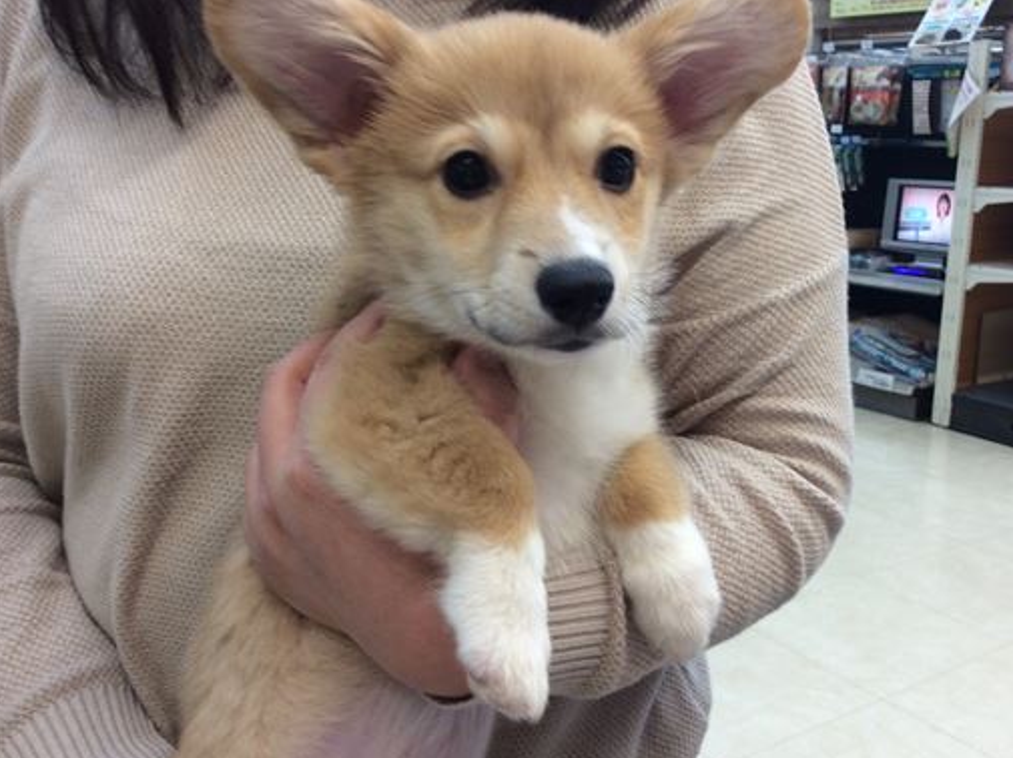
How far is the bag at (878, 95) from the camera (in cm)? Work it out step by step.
Edges: (874, 63), (874, 126)
Actual span ~ 25.5 cm
Span in the image = 126 - 63 = 63 px
Focal length ~ 1110 px
Distance from the camera = focal length * actual span / span in the image = 1110 * 25.5 / 63 = 449.3 cm
